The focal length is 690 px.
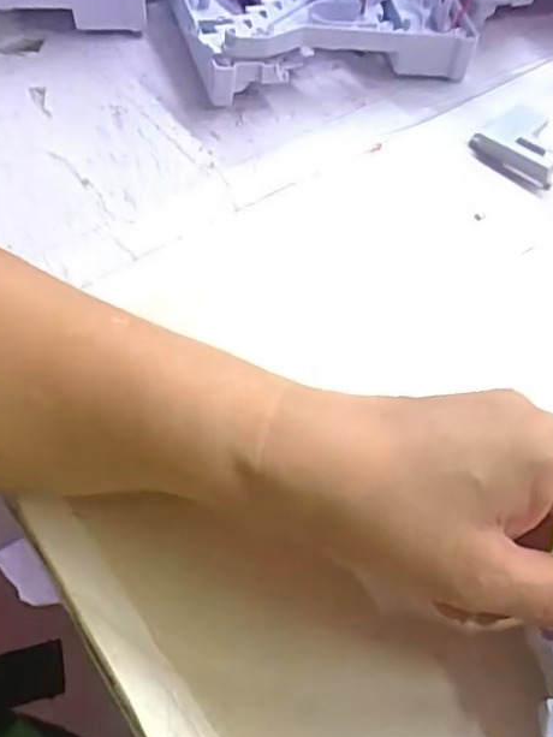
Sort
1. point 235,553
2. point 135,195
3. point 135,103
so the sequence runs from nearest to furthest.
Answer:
point 235,553 < point 135,195 < point 135,103

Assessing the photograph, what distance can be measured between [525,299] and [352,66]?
0.648 feet

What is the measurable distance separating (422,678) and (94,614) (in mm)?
111

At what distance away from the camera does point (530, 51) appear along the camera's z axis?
442 millimetres

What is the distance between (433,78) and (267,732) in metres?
0.364

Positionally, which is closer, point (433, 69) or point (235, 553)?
point (235, 553)

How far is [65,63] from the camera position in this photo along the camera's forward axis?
43.3 cm

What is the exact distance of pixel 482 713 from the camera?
0.716 feet

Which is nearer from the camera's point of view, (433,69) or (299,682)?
(299,682)

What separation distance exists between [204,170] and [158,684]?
25.6cm

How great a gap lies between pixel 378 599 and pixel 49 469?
121 millimetres

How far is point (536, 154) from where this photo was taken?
0.360 meters

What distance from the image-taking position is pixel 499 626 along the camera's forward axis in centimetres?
23.3

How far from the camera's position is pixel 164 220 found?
0.343m

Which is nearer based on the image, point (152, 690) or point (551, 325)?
point (152, 690)

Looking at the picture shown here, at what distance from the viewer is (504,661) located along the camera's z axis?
0.742ft

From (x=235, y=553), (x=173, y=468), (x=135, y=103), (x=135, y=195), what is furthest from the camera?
(x=135, y=103)

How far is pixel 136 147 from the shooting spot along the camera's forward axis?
0.384 meters

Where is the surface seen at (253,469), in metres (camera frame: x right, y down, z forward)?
(-0.007, 0.029, 0.200)

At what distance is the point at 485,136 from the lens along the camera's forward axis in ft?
1.226

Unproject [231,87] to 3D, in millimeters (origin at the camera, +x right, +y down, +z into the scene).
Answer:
(-25, -160, 389)

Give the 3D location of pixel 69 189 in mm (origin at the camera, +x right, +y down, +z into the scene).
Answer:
(-108, -94, 365)

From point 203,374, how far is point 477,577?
3.92 inches
